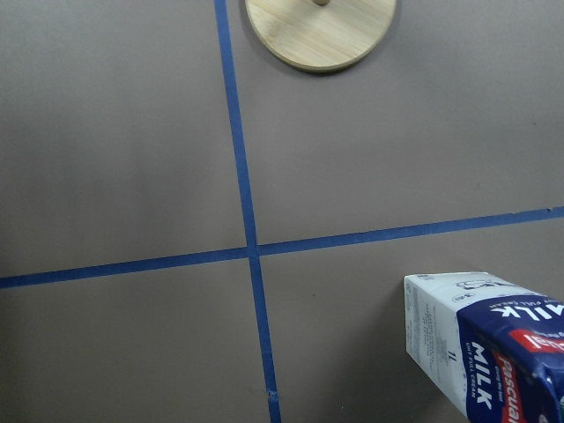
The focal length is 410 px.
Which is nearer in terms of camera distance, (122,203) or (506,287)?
(506,287)

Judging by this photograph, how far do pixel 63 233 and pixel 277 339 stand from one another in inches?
8.32

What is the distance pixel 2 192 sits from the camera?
358 mm

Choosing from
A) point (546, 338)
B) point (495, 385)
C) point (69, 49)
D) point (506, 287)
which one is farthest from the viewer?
point (69, 49)

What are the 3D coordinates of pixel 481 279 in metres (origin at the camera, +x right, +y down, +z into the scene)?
(0.153, 0.051, 0.314)

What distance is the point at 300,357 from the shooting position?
36.9 centimetres

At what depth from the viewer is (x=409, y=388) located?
0.37m

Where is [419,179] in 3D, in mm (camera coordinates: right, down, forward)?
(119, -30, 358)

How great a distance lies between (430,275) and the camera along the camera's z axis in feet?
1.17

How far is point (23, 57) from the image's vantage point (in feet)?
1.15

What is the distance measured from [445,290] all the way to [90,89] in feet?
1.09

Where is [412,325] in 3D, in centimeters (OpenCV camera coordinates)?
(11.0, 9.5, 34.7)

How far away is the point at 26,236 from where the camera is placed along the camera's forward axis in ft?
1.18

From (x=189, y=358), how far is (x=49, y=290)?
13.8 cm

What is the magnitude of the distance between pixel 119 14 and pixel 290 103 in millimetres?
164

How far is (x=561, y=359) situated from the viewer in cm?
19.0

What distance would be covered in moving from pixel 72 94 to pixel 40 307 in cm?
19.0

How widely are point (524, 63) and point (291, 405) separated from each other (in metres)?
0.36

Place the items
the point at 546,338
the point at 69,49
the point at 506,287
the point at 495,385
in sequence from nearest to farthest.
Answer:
1. the point at 546,338
2. the point at 495,385
3. the point at 506,287
4. the point at 69,49

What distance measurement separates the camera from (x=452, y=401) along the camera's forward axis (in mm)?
276

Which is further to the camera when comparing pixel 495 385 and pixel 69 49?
pixel 69 49

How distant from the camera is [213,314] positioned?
366mm

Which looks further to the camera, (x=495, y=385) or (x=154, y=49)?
(x=154, y=49)
